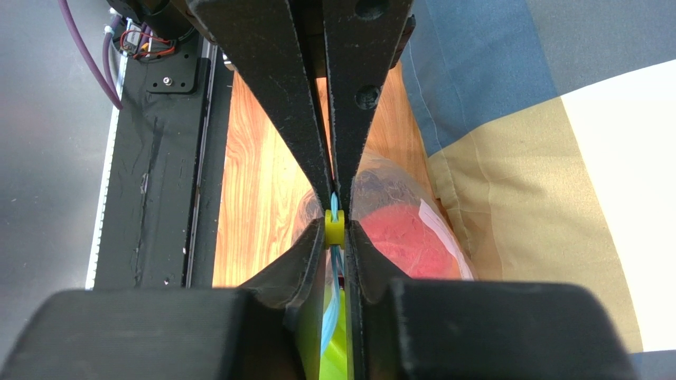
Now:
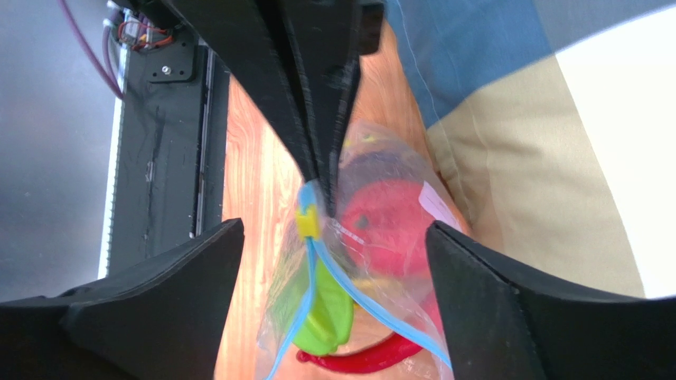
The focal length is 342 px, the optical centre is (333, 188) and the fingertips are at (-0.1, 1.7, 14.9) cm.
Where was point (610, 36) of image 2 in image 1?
[614, 84]
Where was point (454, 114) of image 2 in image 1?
[457, 145]
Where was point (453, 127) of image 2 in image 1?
[456, 158]
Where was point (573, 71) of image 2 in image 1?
[577, 114]
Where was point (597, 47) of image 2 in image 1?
[602, 93]
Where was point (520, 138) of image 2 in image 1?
[524, 175]
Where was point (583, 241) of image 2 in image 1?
[582, 282]
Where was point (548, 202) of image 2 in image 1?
[549, 241]
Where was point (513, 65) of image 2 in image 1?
[519, 103]
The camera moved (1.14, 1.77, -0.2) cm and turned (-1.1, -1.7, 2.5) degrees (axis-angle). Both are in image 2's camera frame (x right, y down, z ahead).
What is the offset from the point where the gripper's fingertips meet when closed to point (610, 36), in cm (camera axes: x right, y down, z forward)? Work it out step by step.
In image 1: (614, 84)
Lens distortion: small
With the camera's turn undone = (614, 84) rotated by (1.1, 1.7, -2.5) degrees = (628, 61)
Shift in y = 61 − 36 = 25 px
Pixels from centre = 61 − 188 = -127 px
Depth = (focal length × move down − pixels from centre × move ahead) ÷ shift = (342 × 1.77 − (-127) × (-0.2)) ÷ 25 = (605.34 − 25.4) ÷ 25 = 579.94 ÷ 25 = 23.2 cm
Right of the camera ≈ 19.1 cm
Down from the camera ≈ -10.5 cm
Offset = (right, down, depth) − fingertips = (19.1, -10.5, 23.2) − (-0.1, 1.7, 14.9) = (19.2, -12.2, 8.3) cm
Between the fingers? no
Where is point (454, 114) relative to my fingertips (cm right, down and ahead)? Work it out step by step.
In image 1: (457, 145)
Lens distortion: small
With the camera's turn undone = (457, 145) rotated by (1.1, 1.7, -2.5) degrees = (467, 132)
Shift in y = 132 − 114 = 18 px
Pixels from centre = 132 − 188 = -56 px
Depth = (focal length × move down − pixels from centre × move ahead) ÷ shift = (342 × 1.77 − (-56) × (-0.2)) ÷ 18 = (605.34 − 11.2) ÷ 18 = 594.14 ÷ 18 = 33.0 cm
Right of the camera = (x − centre x) × depth ÷ focal length = (454 − 333) × 33.0 ÷ 342 = 11.7 cm
Down from the camera = (y − centre y) × depth ÷ focal length = (114 − 188) × 33.0 ÷ 342 = -7.1 cm
Offset = (right, down, depth) − fingertips = (11.7, -7.1, 33.0) − (-0.1, 1.7, 14.9) = (11.8, -8.8, 18.1) cm
Between the fingers? no
